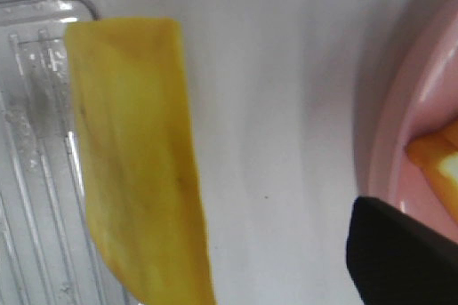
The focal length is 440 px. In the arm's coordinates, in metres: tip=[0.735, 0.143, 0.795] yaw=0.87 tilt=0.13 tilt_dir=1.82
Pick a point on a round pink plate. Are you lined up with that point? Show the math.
Round pink plate: pixel (421, 103)
Going straight down, the gripper lands at: (171, 231)
Error right in the image ≈ 0.103 m
Error up in the image ≈ 0.024 m
Image right, in the arm's axes = (cos(yaw), sin(yaw)) = (cos(0.87), sin(0.87)) = (0.645, 0.764)
Image up, in the arm's axes = (-sin(yaw), cos(yaw)) = (-0.764, 0.645)
Move = error right * image right + error up * image up = 0.103 * (0.645, 0.764) + 0.024 * (-0.764, 0.645) = (0.048, 0.094) m
Goal = tip + move = (0.735, 0.143) + (0.048, 0.094) = (0.783, 0.237) m
Distance to move = sqrt(0.048^2 + 0.094^2) = 0.106 m
Lined up (within 0.02 m)? 0.106 >= 0.02, so no
